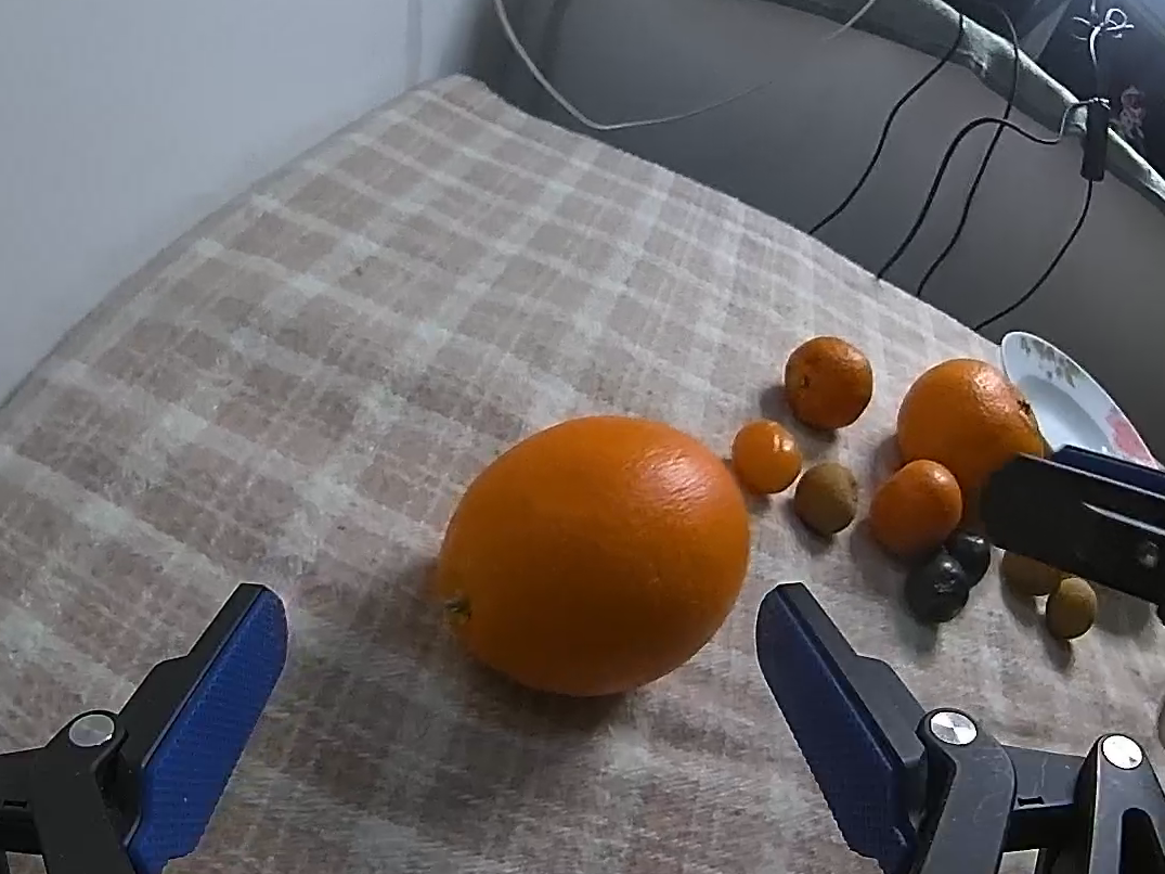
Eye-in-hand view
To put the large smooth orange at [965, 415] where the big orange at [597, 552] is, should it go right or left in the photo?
left
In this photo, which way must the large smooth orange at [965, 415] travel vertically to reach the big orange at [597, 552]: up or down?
down
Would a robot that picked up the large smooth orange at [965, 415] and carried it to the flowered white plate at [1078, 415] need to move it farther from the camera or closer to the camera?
farther
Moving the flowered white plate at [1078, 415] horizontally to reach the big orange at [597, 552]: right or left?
left
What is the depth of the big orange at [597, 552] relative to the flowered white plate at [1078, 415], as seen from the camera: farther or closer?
closer
